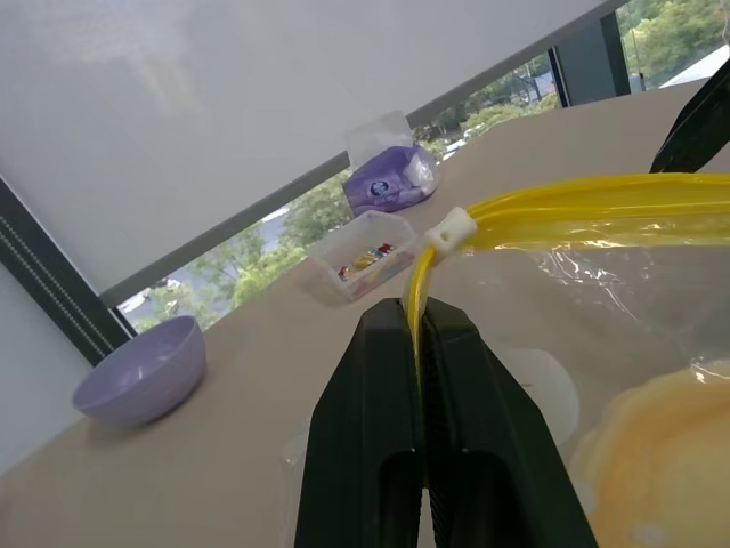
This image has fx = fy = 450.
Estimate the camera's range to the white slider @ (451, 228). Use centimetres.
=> The depth is 9.2 centimetres.
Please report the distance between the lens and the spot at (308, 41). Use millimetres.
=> Roughly 781 millimetres from the viewpoint.
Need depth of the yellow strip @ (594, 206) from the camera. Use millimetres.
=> 102 millimetres, roughly.
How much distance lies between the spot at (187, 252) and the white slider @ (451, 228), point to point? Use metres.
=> 0.741 metres
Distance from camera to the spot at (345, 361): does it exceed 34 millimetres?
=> yes
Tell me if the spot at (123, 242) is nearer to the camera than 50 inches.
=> yes
